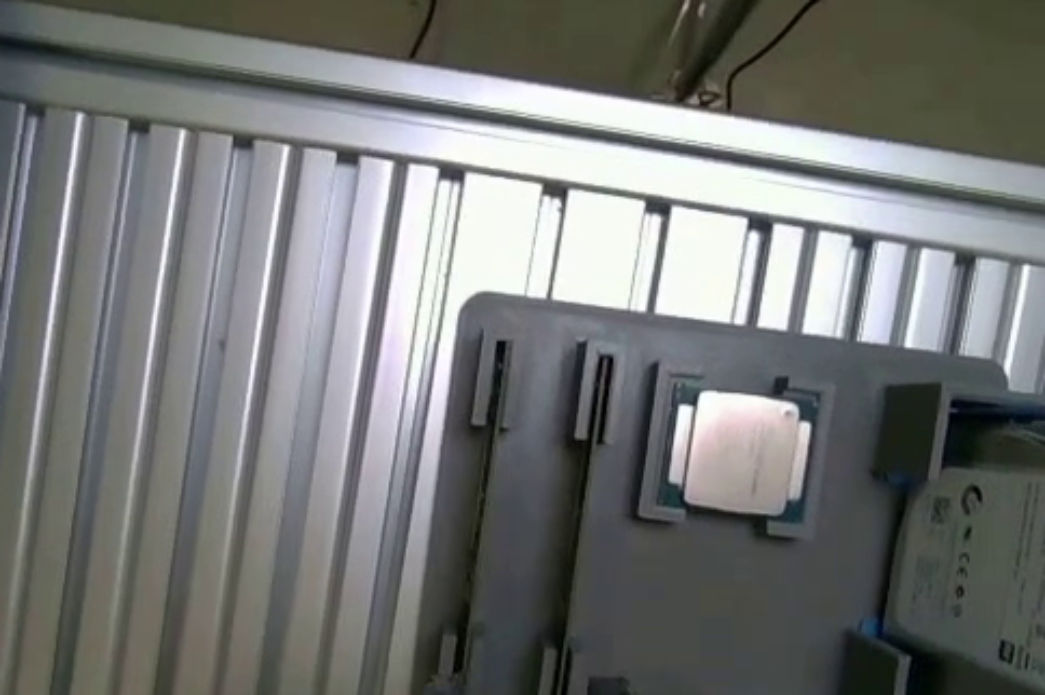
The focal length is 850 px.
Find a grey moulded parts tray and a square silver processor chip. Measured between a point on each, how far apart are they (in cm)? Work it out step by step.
Grey moulded parts tray: pixel (566, 579), depth ≈ 31.8 cm
Square silver processor chip: pixel (743, 445), depth ≈ 30.4 cm
Offset in the image plane ≈ 7.9 cm
Depth offset = 31.8 - 30.4 = 1.4 cm
Straight-line distance = √(offset in the image plane² + depth offset²) = √(7.9² + 1.4²) = 8.0 cm
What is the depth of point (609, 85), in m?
1.171
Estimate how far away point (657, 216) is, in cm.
32.6
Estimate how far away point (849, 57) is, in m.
1.177
